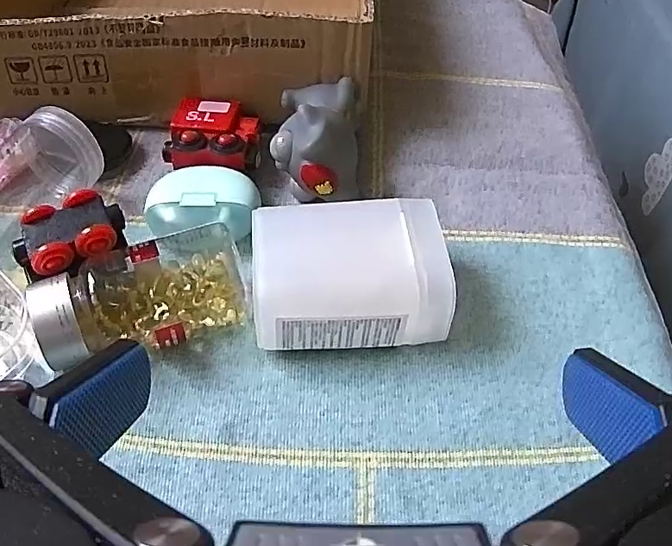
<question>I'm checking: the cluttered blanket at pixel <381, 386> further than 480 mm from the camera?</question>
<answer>no</answer>
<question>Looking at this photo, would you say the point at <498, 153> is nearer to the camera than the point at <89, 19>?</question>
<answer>no</answer>
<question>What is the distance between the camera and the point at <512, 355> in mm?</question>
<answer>287 mm</answer>
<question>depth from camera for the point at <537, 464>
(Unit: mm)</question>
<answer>250 mm</answer>
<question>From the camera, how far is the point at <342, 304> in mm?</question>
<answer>259 mm</answer>
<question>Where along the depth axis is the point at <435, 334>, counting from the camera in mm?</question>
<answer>274 mm</answer>
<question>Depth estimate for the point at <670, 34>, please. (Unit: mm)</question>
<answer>757 mm</answer>
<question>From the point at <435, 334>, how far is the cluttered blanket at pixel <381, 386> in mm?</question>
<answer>32 mm</answer>
